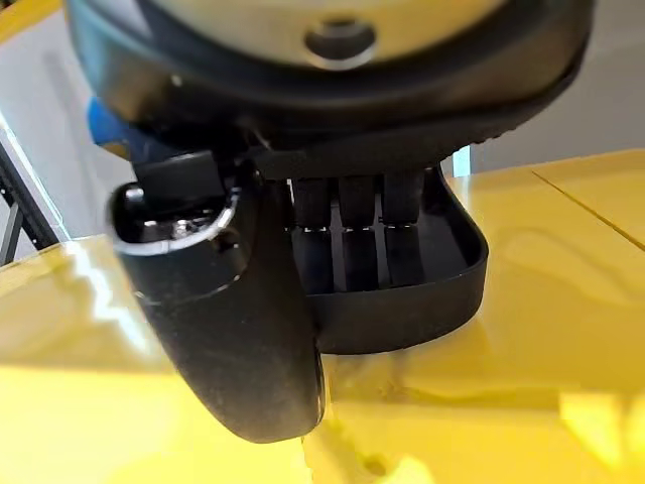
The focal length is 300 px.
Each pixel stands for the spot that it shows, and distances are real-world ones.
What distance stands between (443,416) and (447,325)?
0.034 metres

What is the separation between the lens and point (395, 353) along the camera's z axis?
0.486 feet

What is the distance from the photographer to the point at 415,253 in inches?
6.34

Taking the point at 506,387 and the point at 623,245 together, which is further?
the point at 623,245

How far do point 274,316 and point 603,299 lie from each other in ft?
0.569

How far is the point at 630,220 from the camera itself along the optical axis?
0.218 meters

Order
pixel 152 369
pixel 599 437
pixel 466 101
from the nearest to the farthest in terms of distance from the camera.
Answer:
pixel 466 101 < pixel 599 437 < pixel 152 369

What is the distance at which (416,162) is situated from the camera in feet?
0.234

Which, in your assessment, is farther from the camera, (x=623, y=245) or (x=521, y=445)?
(x=623, y=245)

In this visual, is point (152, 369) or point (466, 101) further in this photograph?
point (152, 369)

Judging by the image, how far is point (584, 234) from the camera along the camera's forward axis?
0.214 m

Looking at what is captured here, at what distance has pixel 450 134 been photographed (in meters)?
0.058

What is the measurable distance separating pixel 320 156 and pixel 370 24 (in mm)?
26

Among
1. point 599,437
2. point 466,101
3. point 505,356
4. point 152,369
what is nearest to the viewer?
point 466,101

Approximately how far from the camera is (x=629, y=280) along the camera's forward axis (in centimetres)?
16.0

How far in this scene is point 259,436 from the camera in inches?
3.26

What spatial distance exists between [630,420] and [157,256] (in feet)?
0.490

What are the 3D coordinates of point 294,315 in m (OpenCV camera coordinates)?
(-0.006, 0.015, 0.071)

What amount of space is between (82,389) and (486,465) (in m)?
0.209

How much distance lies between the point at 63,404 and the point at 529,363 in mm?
238

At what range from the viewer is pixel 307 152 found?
0.063 metres

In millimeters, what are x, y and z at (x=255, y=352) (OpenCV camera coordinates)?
(-14, 22, 66)

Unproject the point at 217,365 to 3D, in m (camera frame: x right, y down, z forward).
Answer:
(-0.023, 0.025, 0.066)
